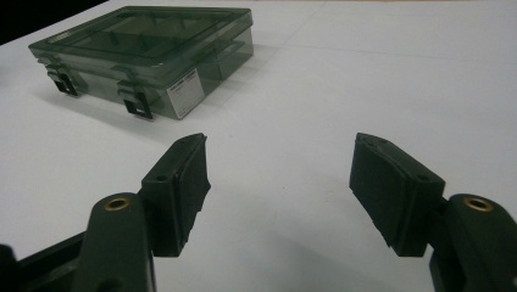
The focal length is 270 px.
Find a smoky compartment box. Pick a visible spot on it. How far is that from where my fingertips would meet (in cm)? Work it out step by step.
Where the fingertips would meet: pixel (278, 161), depth ≈ 11.2 cm
Smoky compartment box: pixel (148, 57), depth ≈ 20.0 cm
Forward = object depth − fingertip depth = 20.0 − 11.2 = 8.8 cm
Right of the fingertips ≈ -9.2 cm
Down from the fingertips ≈ -7.3 cm
Straight-line distance = √(forward² + right² + down²) = √(8.8² + (-9.2)² + (-7.3)²) = 14.7 cm
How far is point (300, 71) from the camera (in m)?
0.25
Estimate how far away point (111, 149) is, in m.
0.21
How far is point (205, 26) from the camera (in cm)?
27.2
